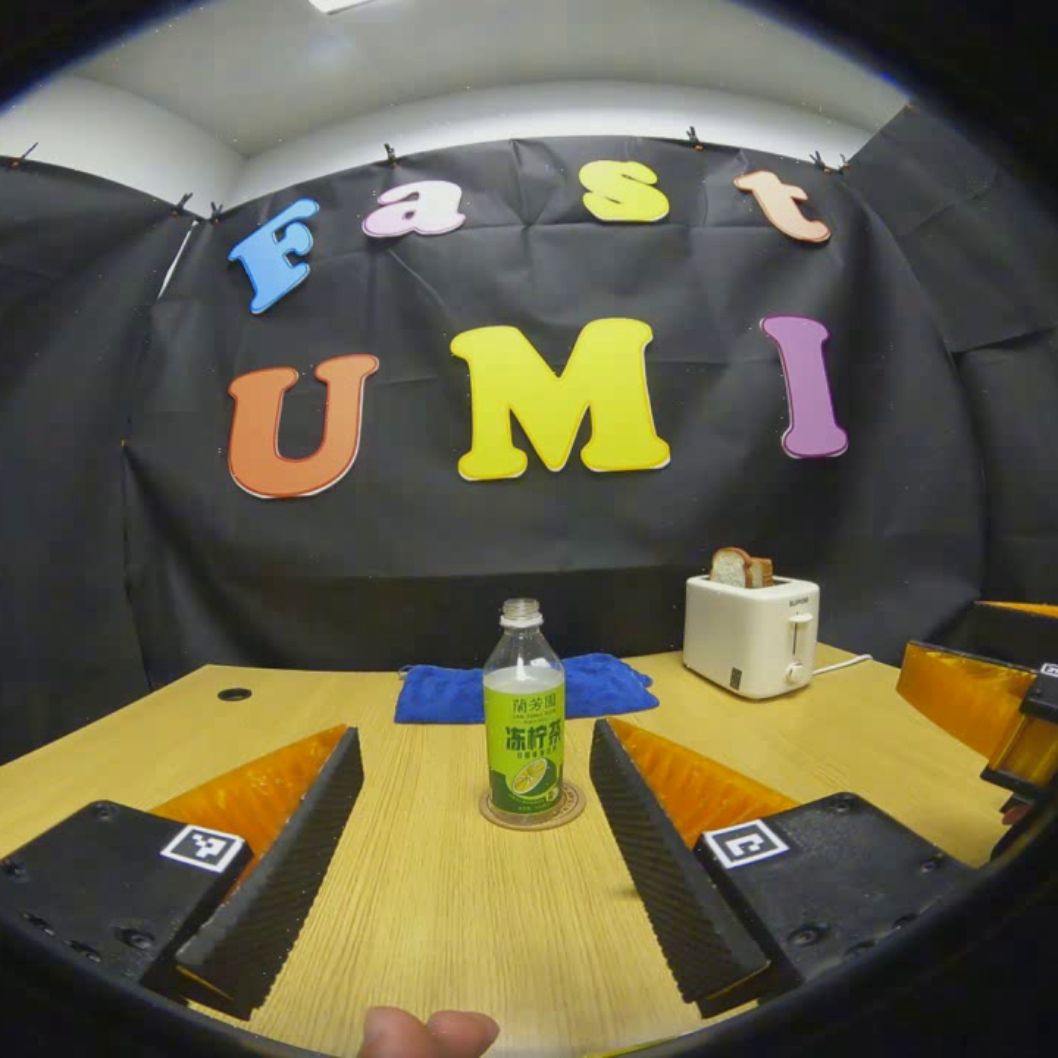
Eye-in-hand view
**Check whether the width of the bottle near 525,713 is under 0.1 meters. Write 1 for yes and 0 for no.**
1

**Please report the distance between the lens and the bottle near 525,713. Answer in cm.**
approx. 29 centimeters

